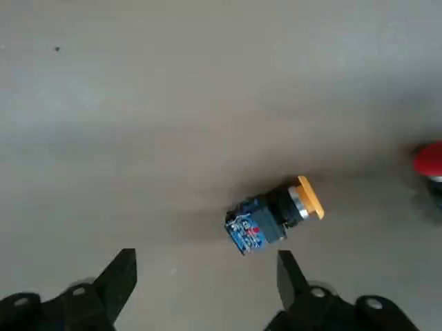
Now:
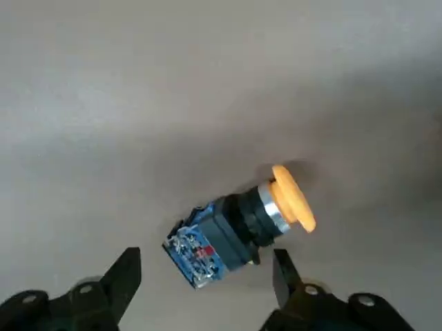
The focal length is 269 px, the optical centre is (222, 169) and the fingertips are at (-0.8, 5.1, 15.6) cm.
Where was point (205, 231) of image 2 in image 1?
[255, 218]
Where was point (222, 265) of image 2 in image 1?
[264, 239]
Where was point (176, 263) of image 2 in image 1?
[233, 238]
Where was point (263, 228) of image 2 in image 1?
[292, 216]
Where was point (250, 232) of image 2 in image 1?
[284, 219]
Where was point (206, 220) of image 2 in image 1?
[256, 211]
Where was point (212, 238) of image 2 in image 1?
[259, 222]
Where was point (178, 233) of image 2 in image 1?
[236, 219]
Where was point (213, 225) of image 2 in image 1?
[261, 214]
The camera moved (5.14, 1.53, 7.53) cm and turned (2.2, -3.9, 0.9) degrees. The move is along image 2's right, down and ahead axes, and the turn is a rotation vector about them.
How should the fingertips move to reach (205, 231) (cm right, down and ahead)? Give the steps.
In image 1: (255, 218)
Lens distortion: small
Corrected for the turn = (255, 218) rotated by (-2.2, 3.9, -0.9) degrees = (275, 229)
Disparity in x = 275 - 205 = 70 px
Pixels from centre = 275 - 222 = 53 px
Depth = (focal length * move right - pixels from centre * move ahead) / disparity = (269 * 5.14 - 53 * 7.53) / 70 = (1382.66 - 399.09) / 70 = 983.57 / 70 = 14.1 cm
Right of the camera = (x - centre x) * depth / focal length = (205 - 222) * 14.1 / 269 = -0.9 cm
Down from the camera = (y - centre y) * depth / focal length = (231 - 169) * 14.1 / 269 = 3.2 cm
Offset = (right, down, depth) - fingertips = (-0.9, 3.2, 14.1) - (-0.8, 5.1, 15.6) = (-0.1, -1.9, -1.5) cm
Between the fingers? no
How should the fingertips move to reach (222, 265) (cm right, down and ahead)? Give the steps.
In image 1: (264, 239)
Lens distortion: small
Corrected for the turn = (264, 239) rotated by (-2.2, 3.9, -0.9) degrees = (285, 250)
Disparity in x = 285 - 222 = 63 px
Pixels from centre = 285 - 222 = 63 px
Depth = (focal length * move right - pixels from centre * move ahead) / disparity = (269 * 5.14 - 63 * 7.53) / 63 = (1382.66 - 474.39) / 63 = 908.27 / 63 = 14.4 cm
Right of the camera = (x - centre x) * depth / focal length = (222 - 222) * 14.4 / 269 = 0.0 cm
Down from the camera = (y - centre y) * depth / focal length = (265 - 169) * 14.4 / 269 = 5.1 cm
Offset = (right, down, depth) - fingertips = (0.0, 5.1, 14.4) - (-0.8, 5.1, 15.6) = (0.8, 0.0, -1.2) cm
Between the fingers? yes
